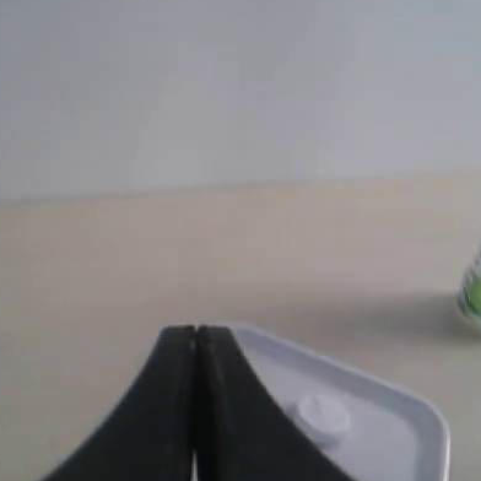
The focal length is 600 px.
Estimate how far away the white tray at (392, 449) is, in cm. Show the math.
Actual size ≈ 19.4 cm
Opposite edges: (232, 328), (447, 480)
Apparent size = √((447 − 232)² + (480 − 328)²) = 263 px
Distance = focal length × actual size ÷ apparent size = 600 × 19.4 ÷ 263 = 44.3 cm
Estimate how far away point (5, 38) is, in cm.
56.9
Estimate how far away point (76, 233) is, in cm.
63.9
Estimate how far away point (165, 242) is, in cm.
64.5
